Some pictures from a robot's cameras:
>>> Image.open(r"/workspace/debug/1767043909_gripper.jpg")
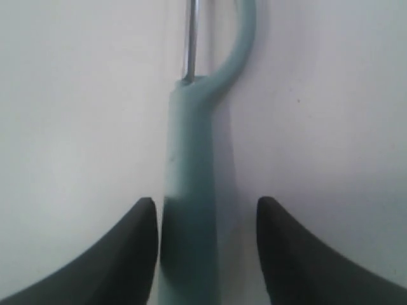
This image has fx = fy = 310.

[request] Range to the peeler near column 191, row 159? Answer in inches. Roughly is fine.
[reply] 5
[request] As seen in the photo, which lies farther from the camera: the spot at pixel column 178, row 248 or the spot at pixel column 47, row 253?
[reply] spot at pixel column 47, row 253
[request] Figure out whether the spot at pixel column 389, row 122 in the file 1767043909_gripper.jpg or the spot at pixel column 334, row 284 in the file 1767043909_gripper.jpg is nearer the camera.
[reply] spot at pixel column 334, row 284 in the file 1767043909_gripper.jpg
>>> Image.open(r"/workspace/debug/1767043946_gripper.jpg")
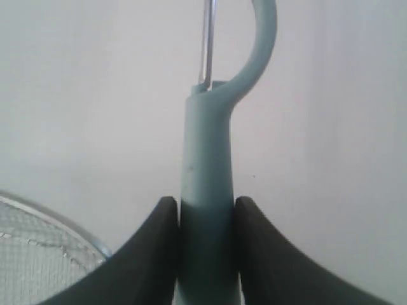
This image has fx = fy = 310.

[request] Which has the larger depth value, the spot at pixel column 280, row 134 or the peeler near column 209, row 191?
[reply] spot at pixel column 280, row 134
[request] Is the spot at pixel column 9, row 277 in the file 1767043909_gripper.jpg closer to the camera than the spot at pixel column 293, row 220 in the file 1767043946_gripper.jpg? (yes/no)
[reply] yes
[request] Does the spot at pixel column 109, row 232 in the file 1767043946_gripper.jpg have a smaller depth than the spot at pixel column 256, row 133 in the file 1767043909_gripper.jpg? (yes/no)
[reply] no
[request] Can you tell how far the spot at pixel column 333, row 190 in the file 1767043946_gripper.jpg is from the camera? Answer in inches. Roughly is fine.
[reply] 9
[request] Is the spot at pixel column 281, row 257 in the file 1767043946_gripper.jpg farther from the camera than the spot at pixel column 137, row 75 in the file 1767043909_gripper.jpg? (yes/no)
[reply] no
